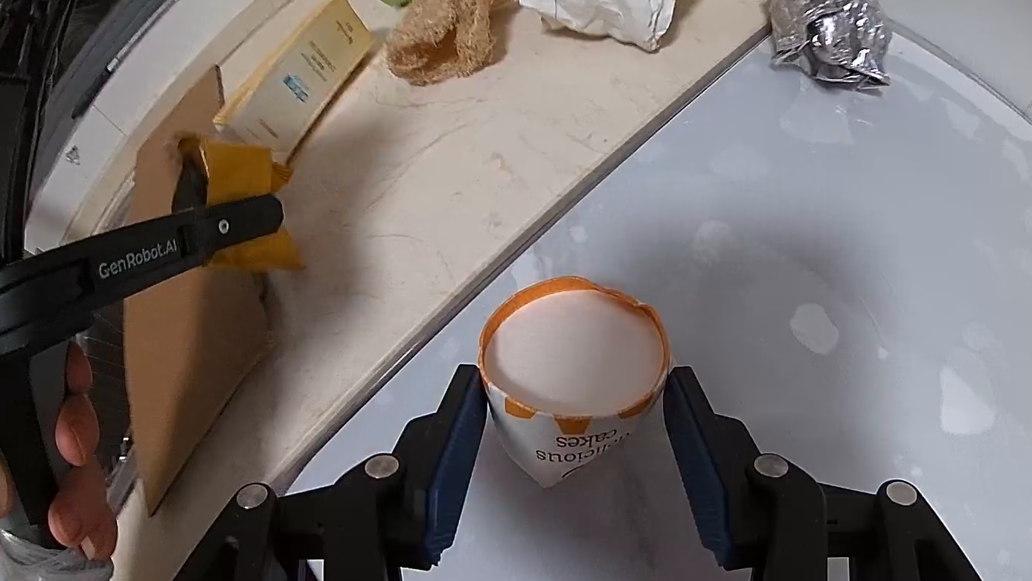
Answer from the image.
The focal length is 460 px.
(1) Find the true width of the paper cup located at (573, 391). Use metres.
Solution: approx. 0.050 m
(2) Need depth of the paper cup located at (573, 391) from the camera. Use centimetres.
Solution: approx. 10.7 cm
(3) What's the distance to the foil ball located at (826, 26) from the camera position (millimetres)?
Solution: approx. 167 mm
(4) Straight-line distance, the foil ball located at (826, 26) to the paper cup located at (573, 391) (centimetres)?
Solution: approx. 19.2 cm
